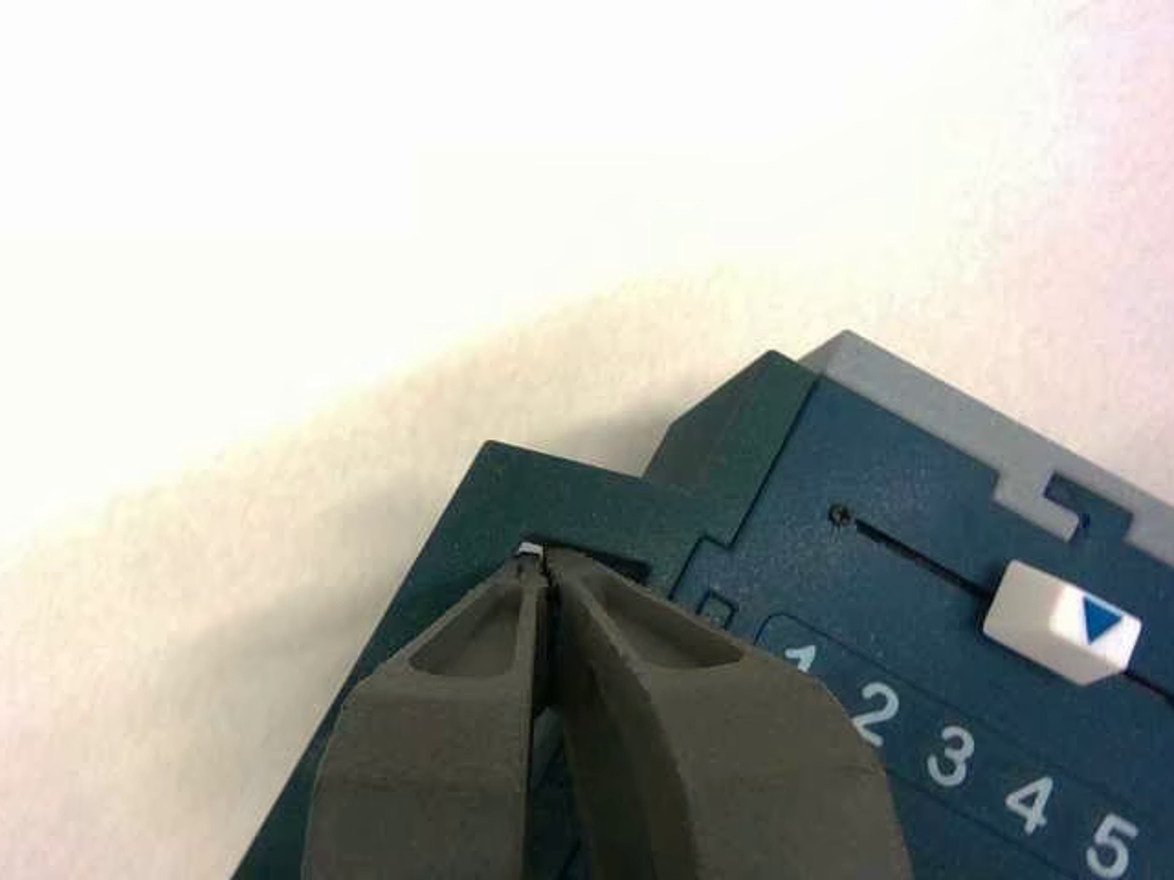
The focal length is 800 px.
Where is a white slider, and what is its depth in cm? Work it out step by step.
Pixel: (1059, 622)
Edge pixels: (1042, 664), (1081, 589)
Size in pixels = √((1081 - 1042)² + (664 - 589)²) = 85 px
Actual size ≈ 1.4 cm
Depth = focal length · actual size / size in pixels = 800 · 1.4 / 85 = 13.2 cm
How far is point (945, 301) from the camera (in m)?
0.237
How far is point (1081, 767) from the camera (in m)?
0.131
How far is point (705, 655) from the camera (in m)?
0.094
